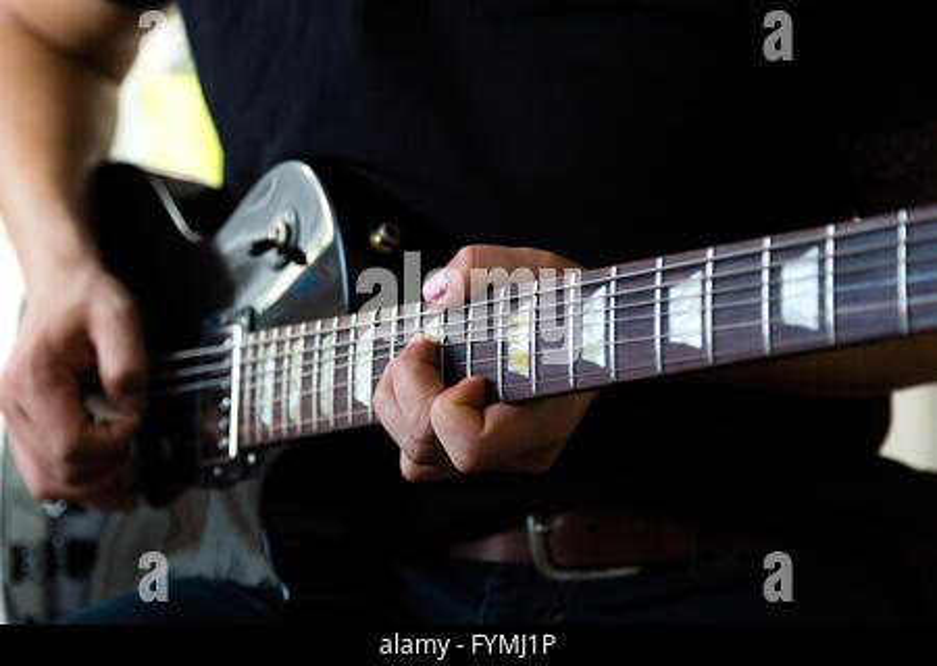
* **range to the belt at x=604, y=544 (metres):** 0.71
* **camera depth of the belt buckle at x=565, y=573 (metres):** 0.71
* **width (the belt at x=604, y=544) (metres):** 0.03
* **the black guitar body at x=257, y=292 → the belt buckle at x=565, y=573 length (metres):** 0.20
